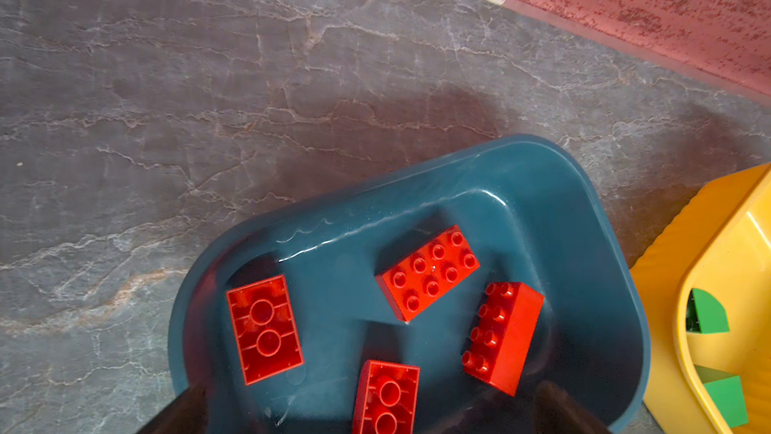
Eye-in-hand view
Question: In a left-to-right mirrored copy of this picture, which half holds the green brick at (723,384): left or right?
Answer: left

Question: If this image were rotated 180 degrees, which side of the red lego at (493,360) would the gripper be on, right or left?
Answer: right

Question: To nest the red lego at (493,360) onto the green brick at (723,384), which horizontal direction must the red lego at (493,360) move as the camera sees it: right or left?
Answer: right

